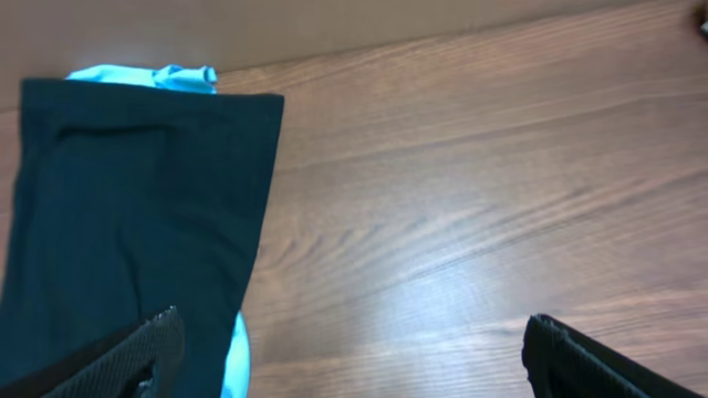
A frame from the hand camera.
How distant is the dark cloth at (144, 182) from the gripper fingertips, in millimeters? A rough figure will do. 393 mm.
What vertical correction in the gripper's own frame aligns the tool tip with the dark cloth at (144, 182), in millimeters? 88 mm down.
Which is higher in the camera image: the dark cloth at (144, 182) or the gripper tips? The dark cloth at (144, 182).
